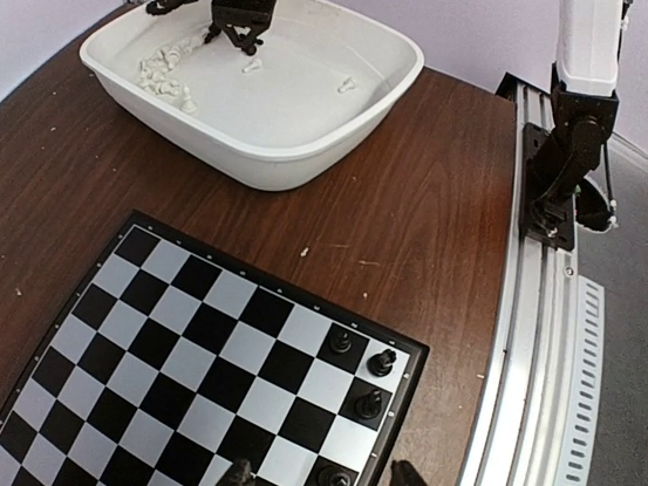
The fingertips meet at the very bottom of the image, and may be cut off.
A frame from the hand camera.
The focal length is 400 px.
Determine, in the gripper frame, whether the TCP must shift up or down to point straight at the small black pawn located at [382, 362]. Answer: Down.
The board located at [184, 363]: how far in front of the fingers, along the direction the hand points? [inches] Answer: 6.1 in.
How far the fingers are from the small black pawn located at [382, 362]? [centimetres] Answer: 17.6 cm.
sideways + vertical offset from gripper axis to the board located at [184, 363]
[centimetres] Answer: 10.0 cm to the left and 8.3 cm down.
